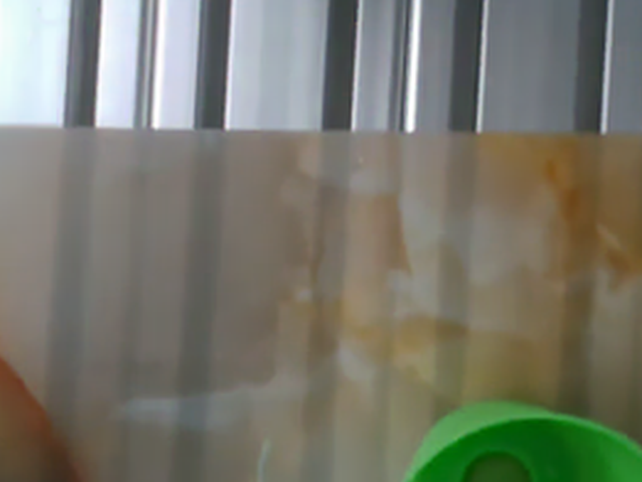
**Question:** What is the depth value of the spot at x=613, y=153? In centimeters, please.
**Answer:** The depth is 34.3 cm.

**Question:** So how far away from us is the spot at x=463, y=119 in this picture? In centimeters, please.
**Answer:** Around 34.7 cm.

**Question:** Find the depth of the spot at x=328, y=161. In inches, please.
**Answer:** 13.7 in or so.

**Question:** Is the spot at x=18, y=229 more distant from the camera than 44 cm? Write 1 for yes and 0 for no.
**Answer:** 0

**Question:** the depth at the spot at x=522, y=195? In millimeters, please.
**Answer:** Its depth is about 344 mm.

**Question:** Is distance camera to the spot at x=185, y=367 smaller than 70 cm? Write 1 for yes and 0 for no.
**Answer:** 1

